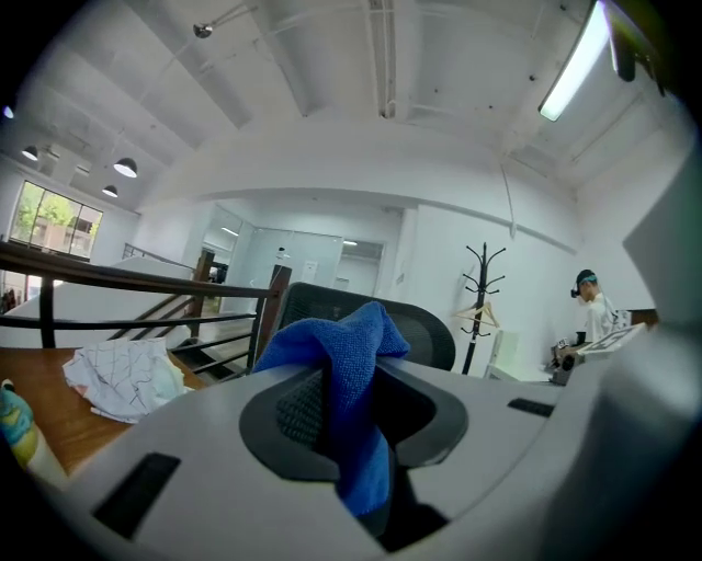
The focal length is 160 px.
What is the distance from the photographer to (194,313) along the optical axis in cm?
183.2

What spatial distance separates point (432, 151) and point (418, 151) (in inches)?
6.51

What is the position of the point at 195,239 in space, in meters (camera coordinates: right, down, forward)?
(-2.873, -0.718, 2.449)

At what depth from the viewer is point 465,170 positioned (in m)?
1.358

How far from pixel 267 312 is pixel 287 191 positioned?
1372mm

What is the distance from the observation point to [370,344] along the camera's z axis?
0.298ft

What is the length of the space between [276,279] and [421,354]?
1559 millimetres

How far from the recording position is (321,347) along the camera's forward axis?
0.094 meters

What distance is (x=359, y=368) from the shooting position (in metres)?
0.082

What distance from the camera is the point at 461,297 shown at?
1256 mm

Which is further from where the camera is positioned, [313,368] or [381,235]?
[381,235]

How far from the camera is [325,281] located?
11.326 ft

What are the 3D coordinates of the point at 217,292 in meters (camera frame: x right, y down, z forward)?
(-0.802, 0.092, 0.870)

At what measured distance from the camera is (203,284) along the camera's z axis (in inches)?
30.23

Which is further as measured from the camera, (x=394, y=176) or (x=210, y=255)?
(x=210, y=255)

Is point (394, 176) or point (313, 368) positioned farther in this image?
point (394, 176)

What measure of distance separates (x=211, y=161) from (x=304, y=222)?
7.364 ft

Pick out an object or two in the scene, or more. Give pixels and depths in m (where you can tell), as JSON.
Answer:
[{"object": "blue cloth", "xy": [339, 346], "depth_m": 0.086}, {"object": "coat rack", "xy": [479, 295], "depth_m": 1.045}, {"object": "person", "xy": [592, 311]}]
